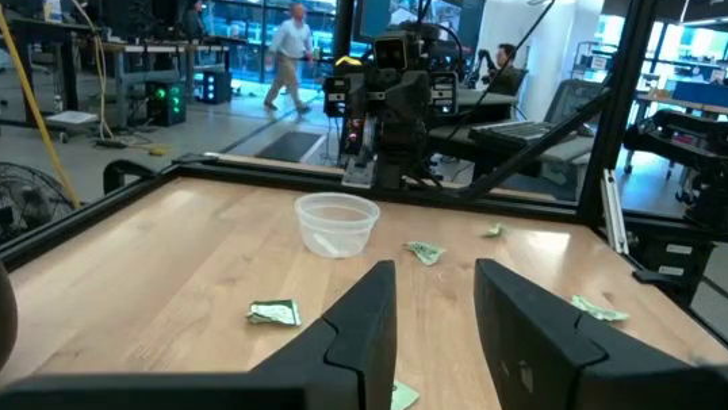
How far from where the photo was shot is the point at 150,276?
46.2cm

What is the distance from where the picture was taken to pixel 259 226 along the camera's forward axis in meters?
0.614

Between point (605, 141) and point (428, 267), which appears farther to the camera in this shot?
point (605, 141)

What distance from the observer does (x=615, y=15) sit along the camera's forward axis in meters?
4.410

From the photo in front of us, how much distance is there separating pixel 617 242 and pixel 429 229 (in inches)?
12.08

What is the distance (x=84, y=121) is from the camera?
424.6 cm

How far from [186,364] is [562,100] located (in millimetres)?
2573

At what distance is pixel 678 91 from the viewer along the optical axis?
328.9 cm

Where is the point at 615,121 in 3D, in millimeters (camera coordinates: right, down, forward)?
(419, -140, 700)

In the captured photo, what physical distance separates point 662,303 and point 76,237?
0.705 metres

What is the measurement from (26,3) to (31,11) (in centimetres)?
6.8

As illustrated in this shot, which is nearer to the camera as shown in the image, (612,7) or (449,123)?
(449,123)

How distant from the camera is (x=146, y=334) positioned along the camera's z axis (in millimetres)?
376

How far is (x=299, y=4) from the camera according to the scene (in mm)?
4958

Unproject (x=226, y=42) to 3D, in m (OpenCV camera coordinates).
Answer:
(-1.605, -1.908, 5.195)

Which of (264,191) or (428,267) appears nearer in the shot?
(428,267)

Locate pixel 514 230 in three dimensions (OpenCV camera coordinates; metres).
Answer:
(0.247, 0.042, 0.703)

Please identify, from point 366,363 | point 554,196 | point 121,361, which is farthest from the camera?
point 554,196

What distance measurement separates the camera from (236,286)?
46.3 cm

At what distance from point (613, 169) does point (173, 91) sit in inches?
196.29

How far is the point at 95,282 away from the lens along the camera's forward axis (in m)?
0.444

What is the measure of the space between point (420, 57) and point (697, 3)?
17.730 feet

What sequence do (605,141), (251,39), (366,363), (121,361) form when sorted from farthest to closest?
(251,39) → (605,141) → (121,361) → (366,363)
